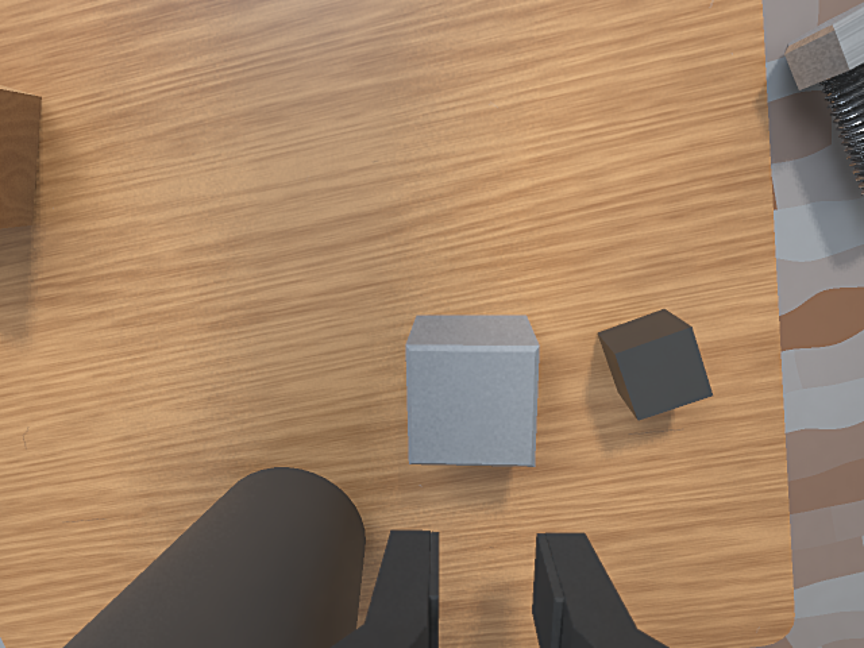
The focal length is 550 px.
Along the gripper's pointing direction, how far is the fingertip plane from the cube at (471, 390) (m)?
about 0.024 metres

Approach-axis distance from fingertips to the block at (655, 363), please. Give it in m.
about 0.033 metres

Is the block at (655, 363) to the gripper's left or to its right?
right

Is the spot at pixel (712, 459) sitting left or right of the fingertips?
right

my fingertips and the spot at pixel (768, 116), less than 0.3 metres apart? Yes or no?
yes

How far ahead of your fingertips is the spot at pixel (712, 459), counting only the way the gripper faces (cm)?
about 5.2 centimetres

